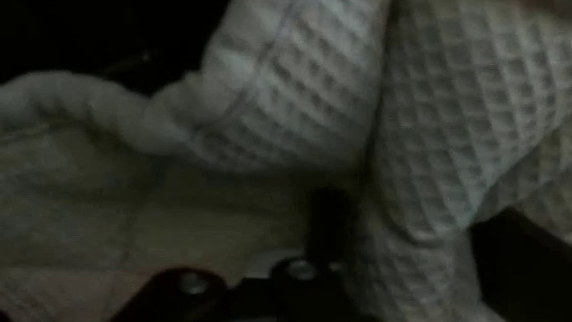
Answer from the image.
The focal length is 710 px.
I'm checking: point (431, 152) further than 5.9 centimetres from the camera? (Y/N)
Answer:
Y.
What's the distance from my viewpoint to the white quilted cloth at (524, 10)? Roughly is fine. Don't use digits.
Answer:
Thirteen centimetres.
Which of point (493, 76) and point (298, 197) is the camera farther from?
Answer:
Point (298, 197).
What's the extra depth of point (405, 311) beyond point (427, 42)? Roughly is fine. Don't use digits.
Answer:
Three centimetres.
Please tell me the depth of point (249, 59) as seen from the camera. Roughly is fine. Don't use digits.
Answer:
Thirteen centimetres.
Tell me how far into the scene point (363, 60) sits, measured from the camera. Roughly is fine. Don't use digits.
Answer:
Fourteen centimetres.
